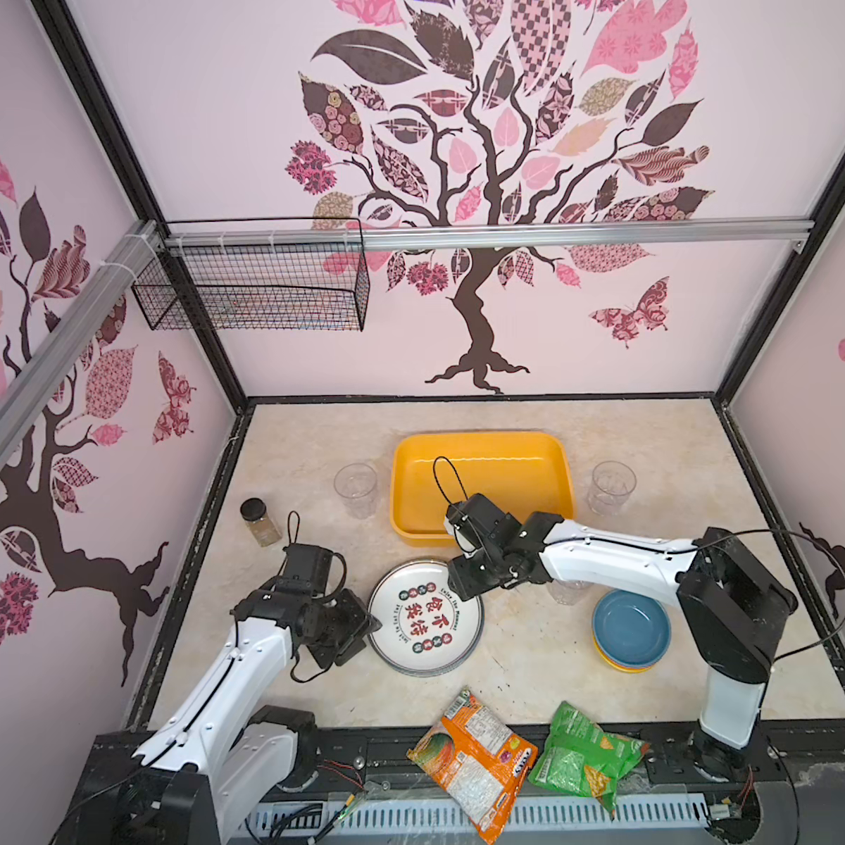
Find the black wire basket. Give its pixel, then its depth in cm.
(324, 288), 81.7 cm
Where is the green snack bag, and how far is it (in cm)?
(579, 757), 71.0 cm
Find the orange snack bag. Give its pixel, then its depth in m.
(477, 759), 0.734 m
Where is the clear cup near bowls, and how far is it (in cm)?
(567, 593), 89.8 cm
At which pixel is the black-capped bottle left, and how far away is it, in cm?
(263, 530), 94.0 cm
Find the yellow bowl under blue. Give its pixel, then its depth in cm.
(623, 669), 79.1 cm
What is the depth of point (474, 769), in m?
0.726
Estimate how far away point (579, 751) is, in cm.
71.9
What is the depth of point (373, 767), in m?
0.766
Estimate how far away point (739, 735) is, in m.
0.616
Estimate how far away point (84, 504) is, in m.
0.766
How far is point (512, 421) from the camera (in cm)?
120.0
